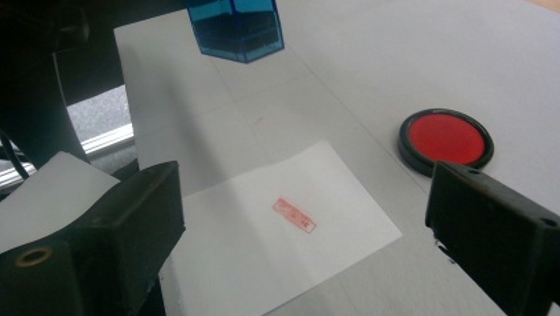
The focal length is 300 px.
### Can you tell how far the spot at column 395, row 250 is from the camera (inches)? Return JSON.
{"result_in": 7.8}

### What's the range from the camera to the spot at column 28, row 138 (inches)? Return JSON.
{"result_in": 14.5}

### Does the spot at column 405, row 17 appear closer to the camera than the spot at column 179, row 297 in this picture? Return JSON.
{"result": false}

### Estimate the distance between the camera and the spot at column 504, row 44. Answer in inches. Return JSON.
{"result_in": 12.8}

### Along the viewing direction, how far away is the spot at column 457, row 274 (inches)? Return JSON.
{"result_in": 7.3}

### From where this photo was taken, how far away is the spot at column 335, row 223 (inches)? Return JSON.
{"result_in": 8.5}

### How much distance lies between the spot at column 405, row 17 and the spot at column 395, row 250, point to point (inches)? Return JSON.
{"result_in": 12.4}

